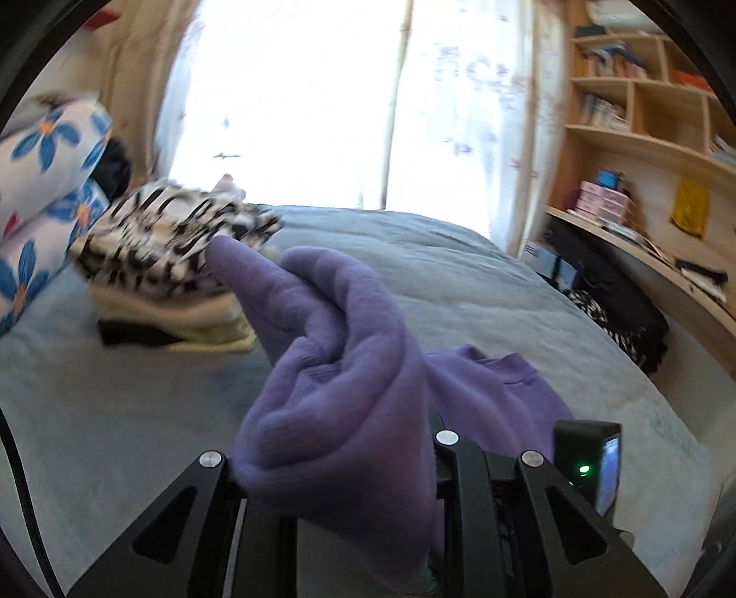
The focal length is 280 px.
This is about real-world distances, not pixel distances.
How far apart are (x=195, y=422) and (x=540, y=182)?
62.64 inches

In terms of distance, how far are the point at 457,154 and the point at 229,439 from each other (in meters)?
1.342

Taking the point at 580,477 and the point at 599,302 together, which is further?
the point at 599,302

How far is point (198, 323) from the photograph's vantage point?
33.1 centimetres

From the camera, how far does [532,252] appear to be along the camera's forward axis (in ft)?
4.178

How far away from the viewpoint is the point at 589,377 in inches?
16.05

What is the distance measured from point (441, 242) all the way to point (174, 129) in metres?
1.249

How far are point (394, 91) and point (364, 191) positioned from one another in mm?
485

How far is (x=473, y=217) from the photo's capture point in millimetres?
1258

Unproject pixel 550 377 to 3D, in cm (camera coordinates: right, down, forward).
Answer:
(31.7, 11.1, 40.3)

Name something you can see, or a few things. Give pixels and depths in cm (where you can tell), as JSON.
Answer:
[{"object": "grey-blue bed", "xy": [460, 285], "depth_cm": 65.0}, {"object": "green light", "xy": [584, 469], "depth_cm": 8.4}, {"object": "bright curtained window", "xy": [294, 101]}]

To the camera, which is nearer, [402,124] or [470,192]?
[402,124]

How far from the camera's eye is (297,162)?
3.636 feet

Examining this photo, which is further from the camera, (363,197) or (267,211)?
(363,197)

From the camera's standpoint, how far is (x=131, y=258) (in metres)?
0.263

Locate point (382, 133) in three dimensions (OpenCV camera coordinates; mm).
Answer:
(69, -759, 1027)

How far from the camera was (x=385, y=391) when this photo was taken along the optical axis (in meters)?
0.069

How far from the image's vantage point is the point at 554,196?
109.2 centimetres
